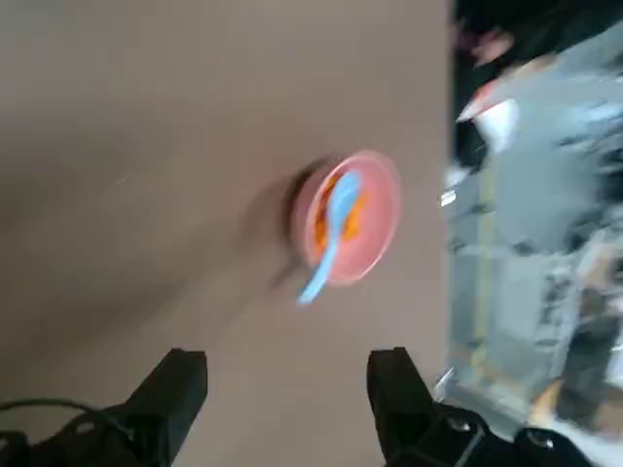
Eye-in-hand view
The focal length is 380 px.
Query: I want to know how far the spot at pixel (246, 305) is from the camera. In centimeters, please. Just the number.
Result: 38.8
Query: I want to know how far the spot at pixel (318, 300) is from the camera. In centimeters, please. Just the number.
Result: 46.9
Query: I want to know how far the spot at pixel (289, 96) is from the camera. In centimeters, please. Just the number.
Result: 35.9
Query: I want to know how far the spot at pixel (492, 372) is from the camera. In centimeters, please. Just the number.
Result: 281.4
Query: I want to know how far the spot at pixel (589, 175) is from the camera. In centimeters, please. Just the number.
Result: 467.3
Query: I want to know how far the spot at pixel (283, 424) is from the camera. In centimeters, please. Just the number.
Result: 48.3
